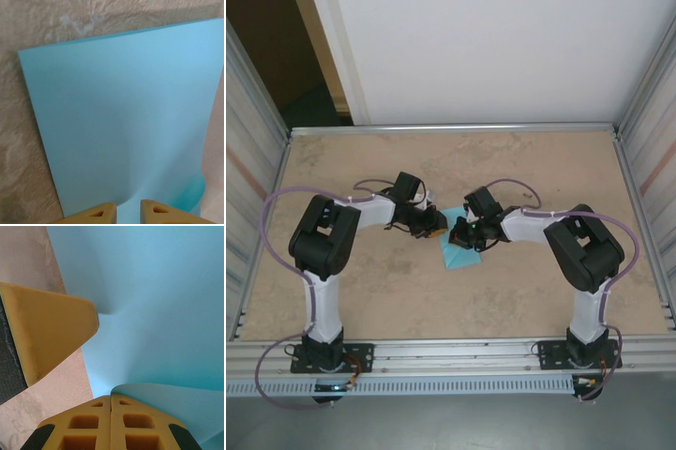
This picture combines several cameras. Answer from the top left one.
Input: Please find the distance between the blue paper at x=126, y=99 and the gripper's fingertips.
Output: I estimate 4.8 centimeters.
